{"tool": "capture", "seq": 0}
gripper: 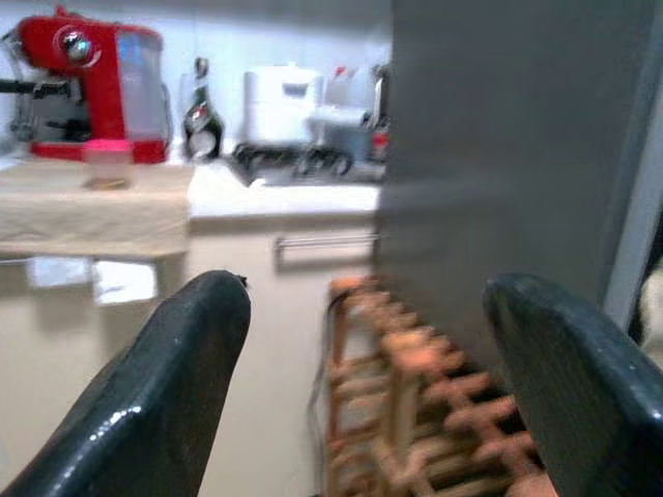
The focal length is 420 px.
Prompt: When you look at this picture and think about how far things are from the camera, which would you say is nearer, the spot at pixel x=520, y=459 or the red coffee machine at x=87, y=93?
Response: spot at pixel x=520, y=459

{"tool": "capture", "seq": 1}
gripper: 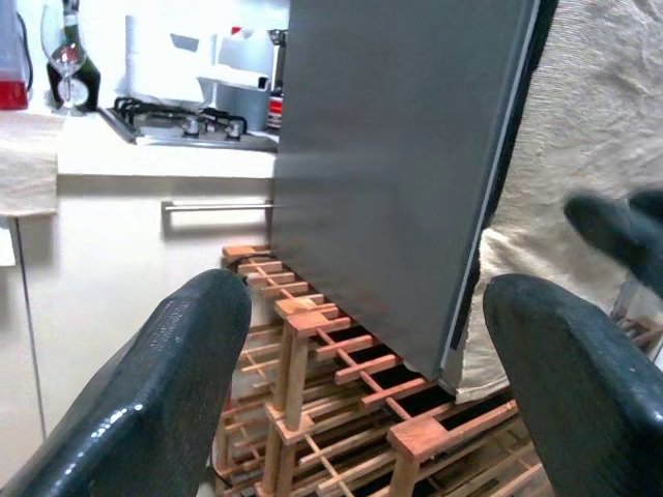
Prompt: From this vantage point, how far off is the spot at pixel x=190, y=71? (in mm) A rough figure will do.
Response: 859

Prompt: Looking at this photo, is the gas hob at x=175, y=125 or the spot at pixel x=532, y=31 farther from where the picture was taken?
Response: gas hob at x=175, y=125

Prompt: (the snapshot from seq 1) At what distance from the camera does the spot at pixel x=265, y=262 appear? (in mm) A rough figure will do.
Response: 708

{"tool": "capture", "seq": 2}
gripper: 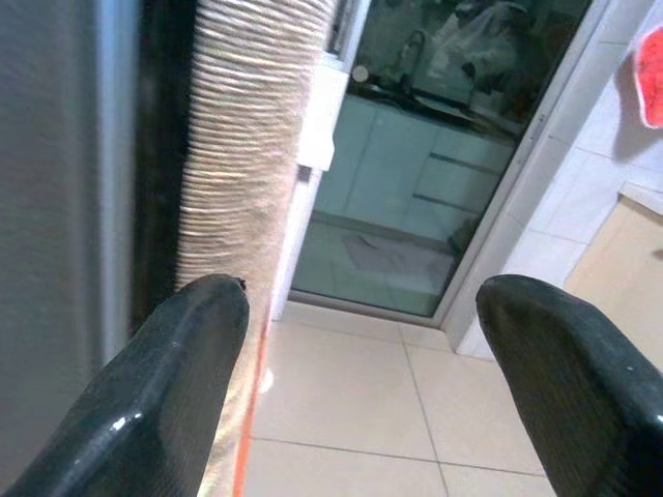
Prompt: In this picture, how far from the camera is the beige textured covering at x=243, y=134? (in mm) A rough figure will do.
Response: 95

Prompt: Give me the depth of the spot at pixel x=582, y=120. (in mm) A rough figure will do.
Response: 1009

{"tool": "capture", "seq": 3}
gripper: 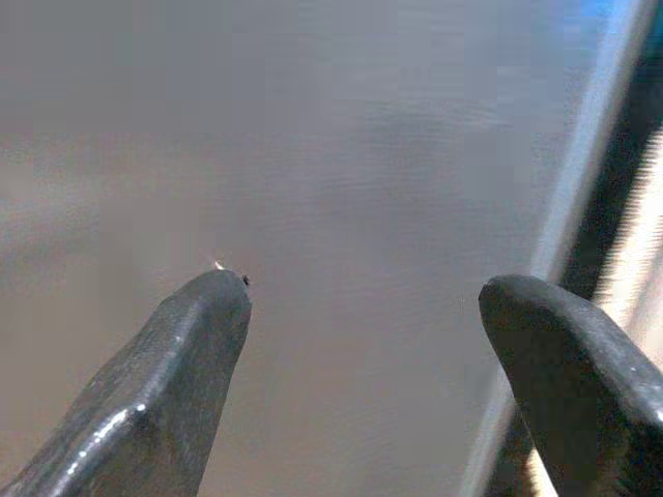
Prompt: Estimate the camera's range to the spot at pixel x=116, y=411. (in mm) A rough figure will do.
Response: 56

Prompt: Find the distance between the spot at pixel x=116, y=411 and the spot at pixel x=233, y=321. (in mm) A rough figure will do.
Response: 35

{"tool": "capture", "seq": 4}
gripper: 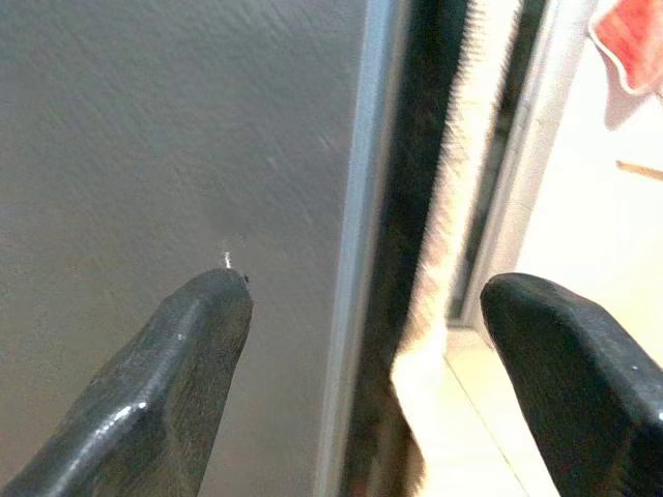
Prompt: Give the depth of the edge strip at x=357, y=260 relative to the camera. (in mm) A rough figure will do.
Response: 133

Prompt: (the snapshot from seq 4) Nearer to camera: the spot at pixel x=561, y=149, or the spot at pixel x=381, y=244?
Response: spot at pixel x=381, y=244

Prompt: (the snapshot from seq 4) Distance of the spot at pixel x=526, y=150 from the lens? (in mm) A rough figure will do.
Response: 1156

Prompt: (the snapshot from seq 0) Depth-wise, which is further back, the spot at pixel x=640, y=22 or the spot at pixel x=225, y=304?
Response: spot at pixel x=640, y=22

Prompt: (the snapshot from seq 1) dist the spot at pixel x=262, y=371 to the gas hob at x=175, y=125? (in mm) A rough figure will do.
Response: 471

